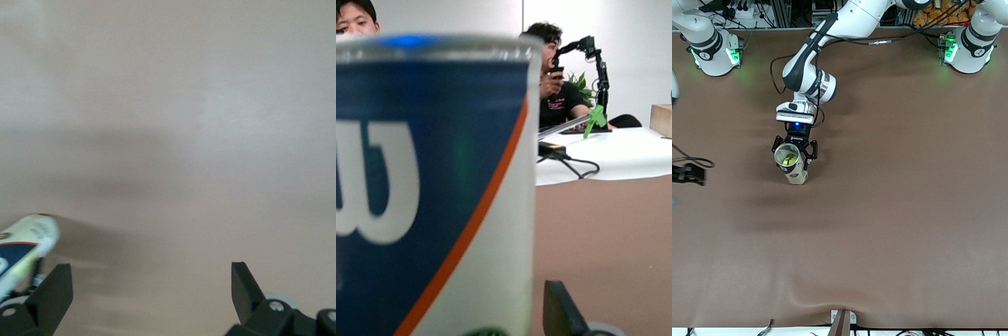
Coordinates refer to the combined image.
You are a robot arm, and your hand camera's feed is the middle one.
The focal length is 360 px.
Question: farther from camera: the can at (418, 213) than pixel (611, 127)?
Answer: no

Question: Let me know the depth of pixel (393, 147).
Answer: 8.2 cm

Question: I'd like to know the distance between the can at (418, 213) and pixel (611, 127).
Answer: 147.0 cm

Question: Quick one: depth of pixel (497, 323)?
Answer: 10.2 cm

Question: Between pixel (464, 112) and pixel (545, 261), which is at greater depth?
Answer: pixel (545, 261)

